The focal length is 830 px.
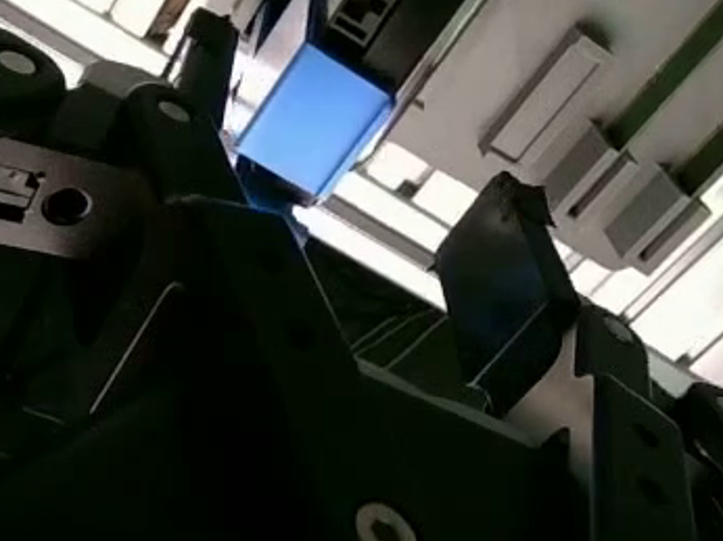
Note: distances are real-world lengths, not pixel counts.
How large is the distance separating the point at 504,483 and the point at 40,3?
0.28 metres

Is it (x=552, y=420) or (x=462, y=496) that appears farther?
(x=552, y=420)

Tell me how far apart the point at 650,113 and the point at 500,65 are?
0.06 meters

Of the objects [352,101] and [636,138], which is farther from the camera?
[636,138]

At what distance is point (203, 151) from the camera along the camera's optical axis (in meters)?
0.10

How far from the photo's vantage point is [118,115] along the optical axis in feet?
0.35

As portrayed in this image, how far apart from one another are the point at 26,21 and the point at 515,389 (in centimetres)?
25.7

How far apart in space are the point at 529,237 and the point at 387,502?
0.249 feet

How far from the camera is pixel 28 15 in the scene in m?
0.30

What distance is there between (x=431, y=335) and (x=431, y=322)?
0.091 feet

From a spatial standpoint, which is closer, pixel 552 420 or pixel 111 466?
pixel 111 466

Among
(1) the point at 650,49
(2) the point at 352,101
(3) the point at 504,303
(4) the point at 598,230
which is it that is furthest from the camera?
(4) the point at 598,230

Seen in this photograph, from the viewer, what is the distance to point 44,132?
0.316ft

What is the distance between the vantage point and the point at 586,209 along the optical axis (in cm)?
32.1

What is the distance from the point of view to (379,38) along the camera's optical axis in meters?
0.15

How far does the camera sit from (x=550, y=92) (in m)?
0.31

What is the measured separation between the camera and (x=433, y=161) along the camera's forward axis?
0.33m

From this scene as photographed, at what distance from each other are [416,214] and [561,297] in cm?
23.0

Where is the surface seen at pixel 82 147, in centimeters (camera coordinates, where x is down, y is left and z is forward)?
(-1.5, 3.4, 9.8)

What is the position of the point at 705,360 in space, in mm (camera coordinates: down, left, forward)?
(41, -158, 402)

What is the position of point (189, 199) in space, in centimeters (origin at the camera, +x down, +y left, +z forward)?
(-0.8, 2.0, 9.2)

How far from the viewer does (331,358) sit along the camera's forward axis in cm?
8.0

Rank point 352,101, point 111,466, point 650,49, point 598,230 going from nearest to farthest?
point 111,466, point 352,101, point 650,49, point 598,230
